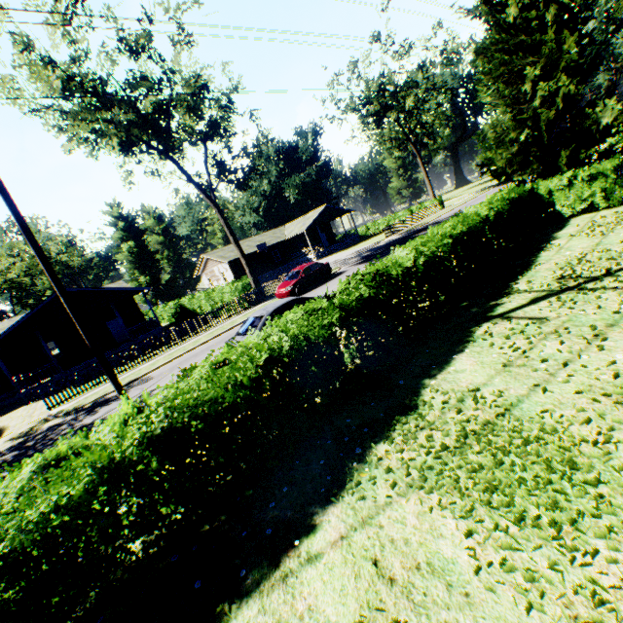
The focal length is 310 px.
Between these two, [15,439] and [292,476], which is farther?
[15,439]

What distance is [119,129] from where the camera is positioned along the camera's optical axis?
2403 cm

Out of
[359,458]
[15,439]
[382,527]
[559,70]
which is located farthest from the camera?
[559,70]

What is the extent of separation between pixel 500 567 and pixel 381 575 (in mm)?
1112

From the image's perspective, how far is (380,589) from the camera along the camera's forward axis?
3.01 m

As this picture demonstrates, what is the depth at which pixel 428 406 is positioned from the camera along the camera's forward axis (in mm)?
5238

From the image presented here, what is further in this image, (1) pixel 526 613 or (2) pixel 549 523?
(2) pixel 549 523

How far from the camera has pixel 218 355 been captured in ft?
18.4

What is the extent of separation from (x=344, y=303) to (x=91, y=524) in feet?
16.2

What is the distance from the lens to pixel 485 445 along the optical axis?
4035 mm

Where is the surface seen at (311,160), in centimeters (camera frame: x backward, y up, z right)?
(-5988, 2910, -9)

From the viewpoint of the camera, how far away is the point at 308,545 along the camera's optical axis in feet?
12.2

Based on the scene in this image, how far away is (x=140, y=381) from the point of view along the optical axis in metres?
15.5

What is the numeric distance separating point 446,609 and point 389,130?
239 ft

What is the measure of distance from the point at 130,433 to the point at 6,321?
35169mm

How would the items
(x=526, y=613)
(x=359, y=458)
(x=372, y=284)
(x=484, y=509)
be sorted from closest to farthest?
1. (x=526, y=613)
2. (x=484, y=509)
3. (x=359, y=458)
4. (x=372, y=284)

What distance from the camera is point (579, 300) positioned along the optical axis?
6.64 metres

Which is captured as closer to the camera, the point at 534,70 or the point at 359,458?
the point at 359,458

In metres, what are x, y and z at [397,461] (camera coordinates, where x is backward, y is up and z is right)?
(-4.41, -2.13, 1.22)

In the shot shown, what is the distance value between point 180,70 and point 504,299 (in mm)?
25970

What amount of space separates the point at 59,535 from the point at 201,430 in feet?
5.65

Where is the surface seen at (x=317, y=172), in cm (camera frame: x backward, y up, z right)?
(-5834, 2598, 119)

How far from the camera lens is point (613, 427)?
11.8 ft
